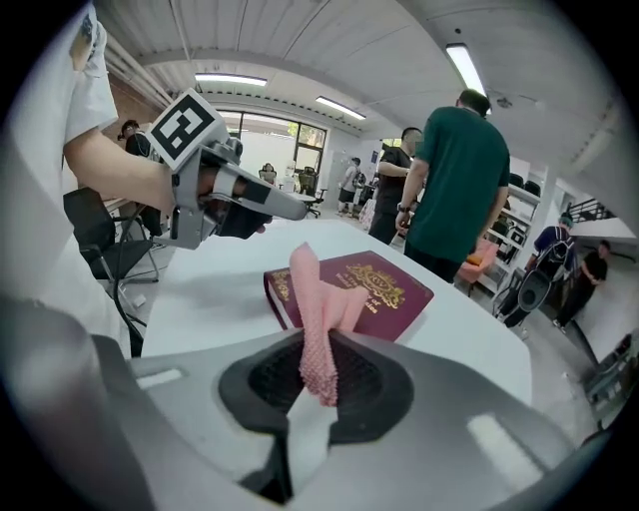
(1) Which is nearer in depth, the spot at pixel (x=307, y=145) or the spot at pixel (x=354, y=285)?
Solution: spot at pixel (x=354, y=285)
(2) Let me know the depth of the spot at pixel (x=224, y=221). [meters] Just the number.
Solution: 0.171
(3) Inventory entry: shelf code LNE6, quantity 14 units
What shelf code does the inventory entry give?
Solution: LNE6
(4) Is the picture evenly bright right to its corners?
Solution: No, the corners are dark.
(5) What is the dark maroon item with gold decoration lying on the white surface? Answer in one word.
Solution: Book
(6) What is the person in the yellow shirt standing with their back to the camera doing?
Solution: The shirt is green; they're just standing.
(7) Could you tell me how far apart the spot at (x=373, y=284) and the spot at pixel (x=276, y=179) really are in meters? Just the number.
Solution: 4.627
